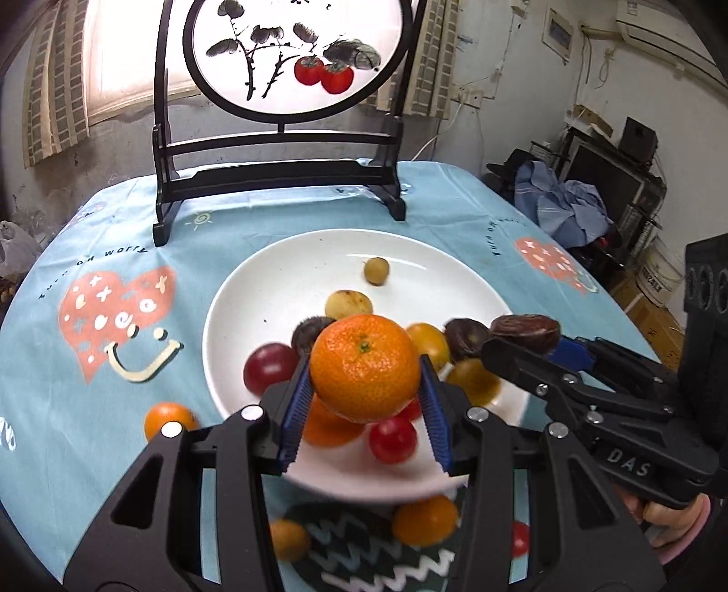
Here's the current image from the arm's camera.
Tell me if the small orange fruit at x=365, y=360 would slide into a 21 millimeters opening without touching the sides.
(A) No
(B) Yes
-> (A) No
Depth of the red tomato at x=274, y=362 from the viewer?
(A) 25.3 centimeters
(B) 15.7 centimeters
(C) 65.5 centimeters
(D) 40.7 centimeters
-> (B) 15.7 centimeters
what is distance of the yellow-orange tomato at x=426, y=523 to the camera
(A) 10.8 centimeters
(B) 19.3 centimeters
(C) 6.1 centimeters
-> (A) 10.8 centimeters
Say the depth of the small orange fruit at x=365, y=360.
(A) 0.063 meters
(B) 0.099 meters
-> (B) 0.099 meters
